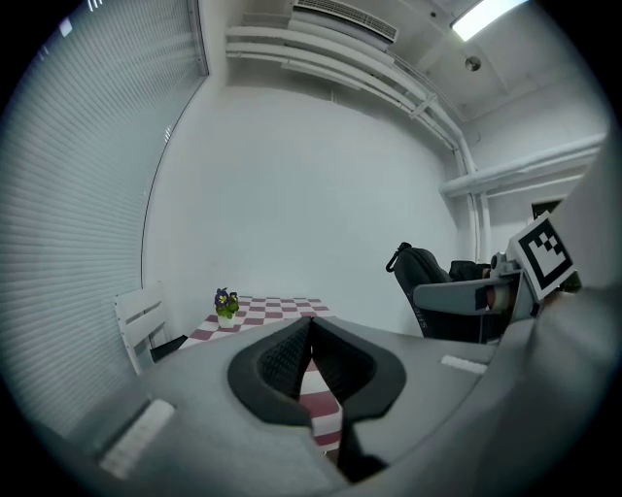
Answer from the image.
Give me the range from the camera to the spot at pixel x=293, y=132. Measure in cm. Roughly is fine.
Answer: 94
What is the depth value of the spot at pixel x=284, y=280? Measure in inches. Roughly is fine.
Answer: 37
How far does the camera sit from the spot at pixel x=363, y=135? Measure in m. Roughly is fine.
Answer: 1.10
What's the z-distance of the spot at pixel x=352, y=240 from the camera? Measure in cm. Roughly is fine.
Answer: 107
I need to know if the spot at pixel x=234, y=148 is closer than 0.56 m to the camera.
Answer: Nope.
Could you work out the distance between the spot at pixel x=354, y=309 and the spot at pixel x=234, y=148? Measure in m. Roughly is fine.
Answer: 1.49
